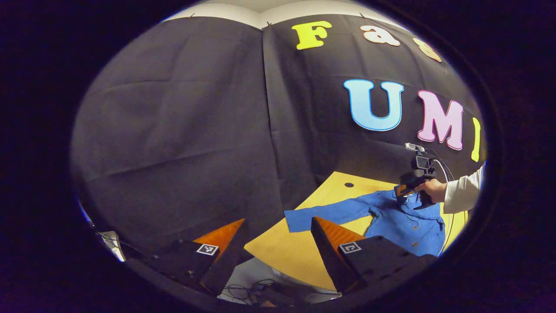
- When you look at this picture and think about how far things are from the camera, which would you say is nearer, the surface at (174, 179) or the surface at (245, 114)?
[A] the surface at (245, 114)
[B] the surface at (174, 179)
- [B] the surface at (174, 179)
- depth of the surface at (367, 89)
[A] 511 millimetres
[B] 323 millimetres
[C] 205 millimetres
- [A] 511 millimetres
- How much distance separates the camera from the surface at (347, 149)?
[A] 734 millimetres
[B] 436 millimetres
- [A] 734 millimetres
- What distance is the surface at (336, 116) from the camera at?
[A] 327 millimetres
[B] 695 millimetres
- [B] 695 millimetres
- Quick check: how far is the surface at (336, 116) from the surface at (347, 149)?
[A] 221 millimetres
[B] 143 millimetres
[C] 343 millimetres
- [A] 221 millimetres
